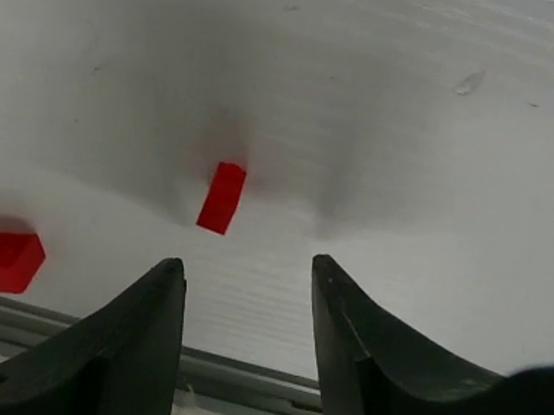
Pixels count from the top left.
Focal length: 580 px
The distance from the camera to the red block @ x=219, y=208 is 14.3cm.
